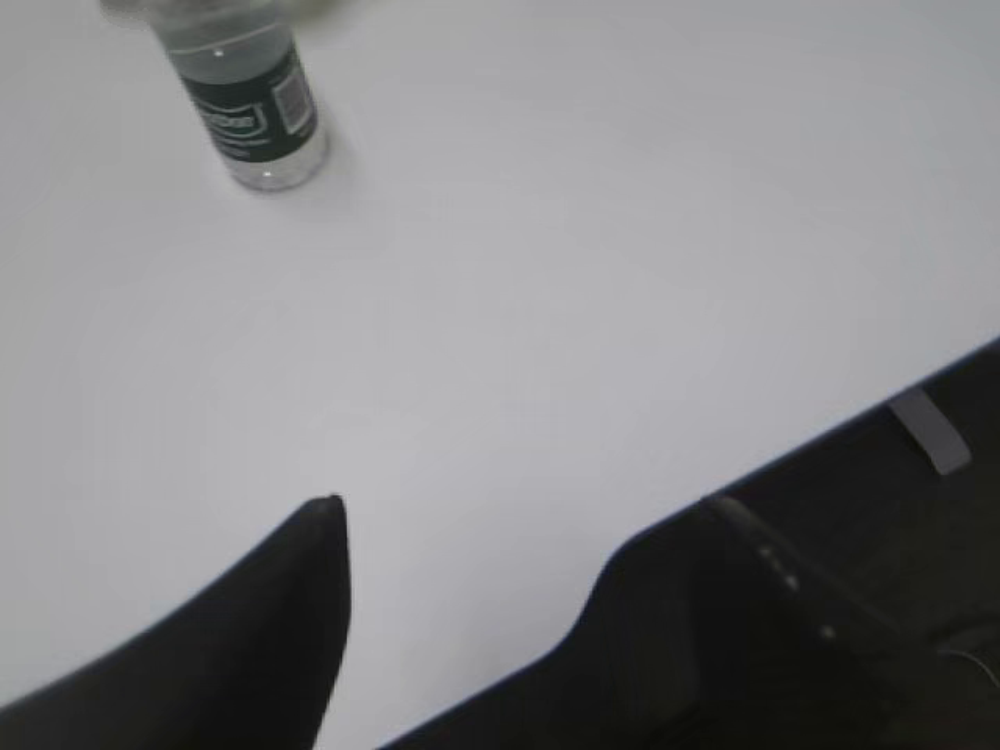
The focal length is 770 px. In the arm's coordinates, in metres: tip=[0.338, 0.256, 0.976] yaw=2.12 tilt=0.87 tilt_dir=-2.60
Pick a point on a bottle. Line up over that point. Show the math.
Bottle: pixel (230, 47)
Where the gripper would land: (504, 694)
Gap right in the image ≈ -0.125 m
Gap up in the image ≈ 0.254 m
Image right, in the arm's axes = (cos(yaw), sin(yaw)) = (cos(2.12), sin(2.12)) = (-0.522, 0.853)
Image up, in the arm's axes = (-sin(yaw), cos(yaw)) = (-0.853, -0.522)
Move = gap right × image right + gap up × image up = -0.125 × (-0.522, 0.853) + 0.254 × (-0.853, -0.522) = (-0.151, -0.239) m
Goal = tip + move = (0.338, 0.256) + (-0.151, -0.239) = (0.187, 0.017) m
Distance to move = √((-0.151)² + (-0.239)²) = 0.283 m
Already lined up (within 0.02 m)? 0.283 ≥ 0.02, so no
